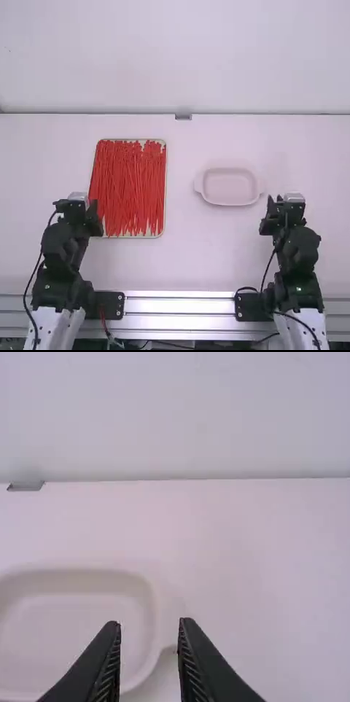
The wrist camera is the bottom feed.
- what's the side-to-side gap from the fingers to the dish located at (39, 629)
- 11.8 centimetres to the left
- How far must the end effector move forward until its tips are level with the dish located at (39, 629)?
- 15.3 centimetres
